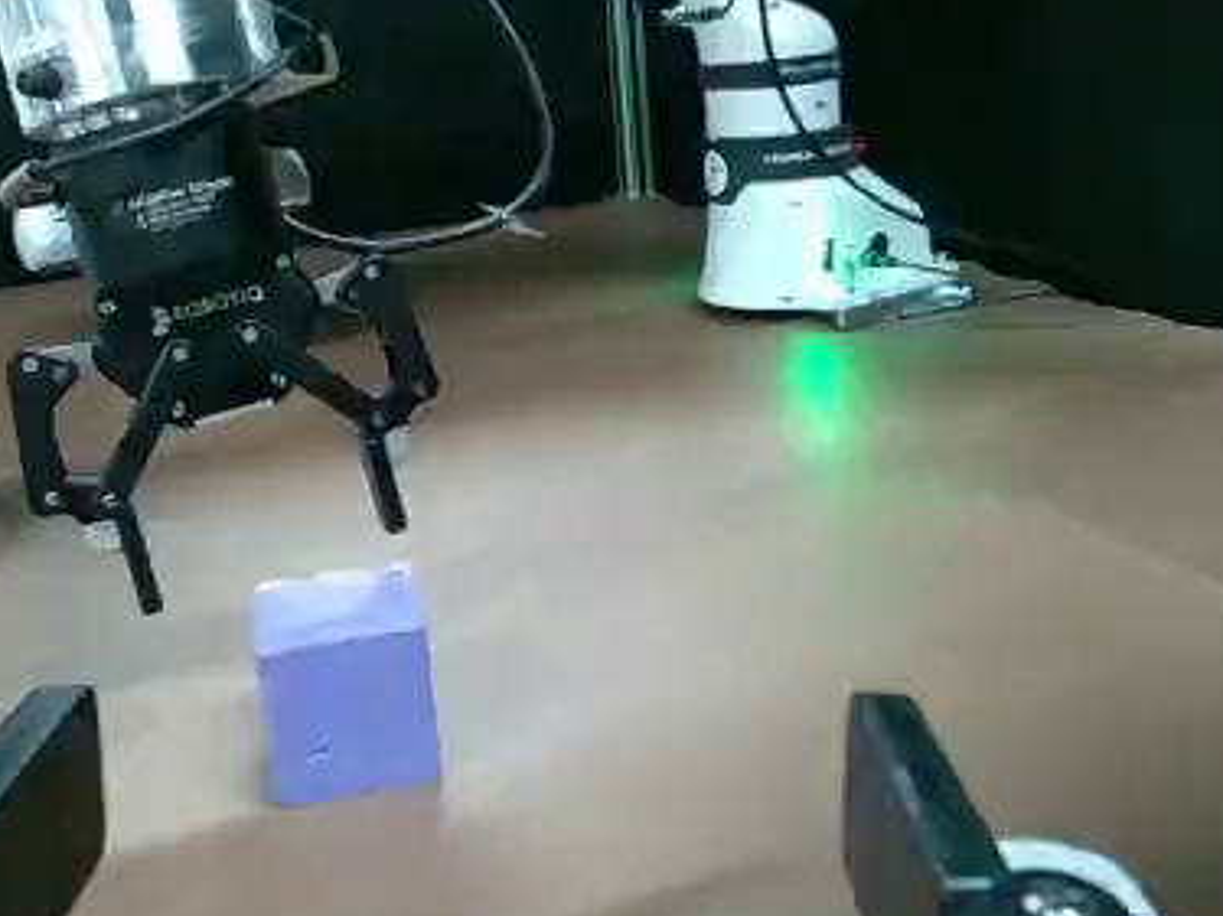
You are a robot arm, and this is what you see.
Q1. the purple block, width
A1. 58 mm

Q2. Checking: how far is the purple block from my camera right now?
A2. 436 mm

